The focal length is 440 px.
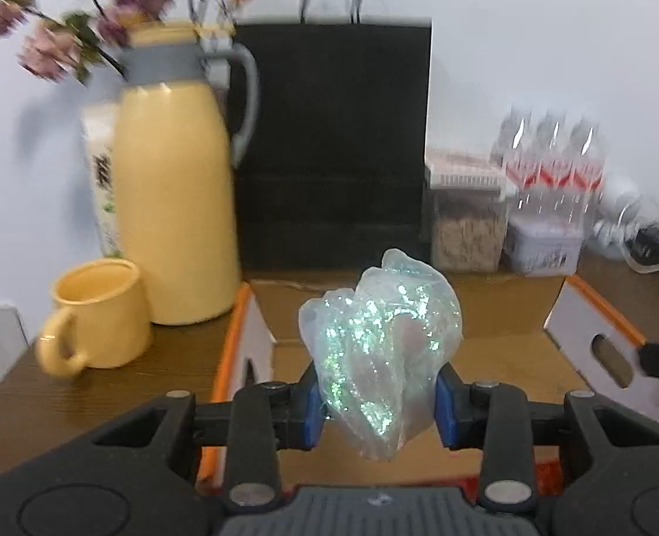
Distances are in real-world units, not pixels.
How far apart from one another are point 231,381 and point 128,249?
9.14 inches

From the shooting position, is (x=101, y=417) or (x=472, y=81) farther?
(x=472, y=81)

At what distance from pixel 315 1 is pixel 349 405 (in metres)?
0.599

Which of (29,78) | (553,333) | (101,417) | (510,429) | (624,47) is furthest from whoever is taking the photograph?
(29,78)

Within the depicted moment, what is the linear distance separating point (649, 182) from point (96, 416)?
0.891 m

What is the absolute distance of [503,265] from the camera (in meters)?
0.592

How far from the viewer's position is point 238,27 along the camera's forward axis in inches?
18.96

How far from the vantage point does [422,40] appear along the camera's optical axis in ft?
1.518

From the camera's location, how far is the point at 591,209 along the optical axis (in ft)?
2.046

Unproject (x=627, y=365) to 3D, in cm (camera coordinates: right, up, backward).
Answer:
(25.1, -8.6, -30.5)

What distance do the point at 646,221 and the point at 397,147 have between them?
494mm

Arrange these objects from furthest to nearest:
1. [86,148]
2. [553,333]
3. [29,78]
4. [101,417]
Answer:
[29,78], [86,148], [553,333], [101,417]

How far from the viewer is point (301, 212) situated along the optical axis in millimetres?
565

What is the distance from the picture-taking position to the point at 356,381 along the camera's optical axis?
121 millimetres

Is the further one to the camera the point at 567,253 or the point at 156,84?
the point at 567,253

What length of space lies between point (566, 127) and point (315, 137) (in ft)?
1.331

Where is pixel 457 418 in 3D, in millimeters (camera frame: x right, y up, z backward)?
(31, -38, -101)

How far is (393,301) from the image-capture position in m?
0.143

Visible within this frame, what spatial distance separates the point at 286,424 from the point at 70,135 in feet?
2.400

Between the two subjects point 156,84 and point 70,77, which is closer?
point 156,84

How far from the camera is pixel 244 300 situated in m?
0.365

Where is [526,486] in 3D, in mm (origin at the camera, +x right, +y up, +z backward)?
(31, -36, -59)

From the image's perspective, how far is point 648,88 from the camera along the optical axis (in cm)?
56.4
